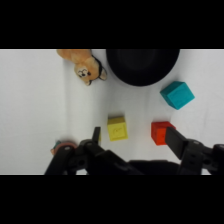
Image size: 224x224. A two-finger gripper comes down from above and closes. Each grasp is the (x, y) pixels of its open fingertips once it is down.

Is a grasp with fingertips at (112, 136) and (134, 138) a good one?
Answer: No

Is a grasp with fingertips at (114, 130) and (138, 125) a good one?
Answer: No

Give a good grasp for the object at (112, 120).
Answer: [[105, 129], [129, 125]]

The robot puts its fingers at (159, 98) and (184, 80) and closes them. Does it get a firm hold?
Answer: Yes

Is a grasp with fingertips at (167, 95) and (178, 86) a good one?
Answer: No

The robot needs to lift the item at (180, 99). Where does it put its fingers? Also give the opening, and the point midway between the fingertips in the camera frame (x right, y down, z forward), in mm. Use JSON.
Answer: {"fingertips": [[163, 105], [188, 84]], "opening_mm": 88, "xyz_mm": [188, -54, 357]}

